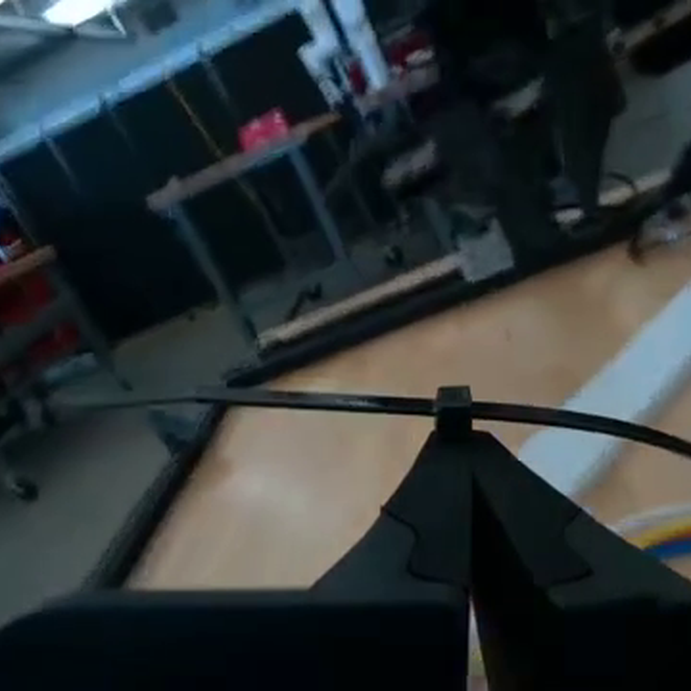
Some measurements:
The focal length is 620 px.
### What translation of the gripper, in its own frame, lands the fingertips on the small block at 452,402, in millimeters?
left 4 mm, then up 11 mm, then forward 1 mm

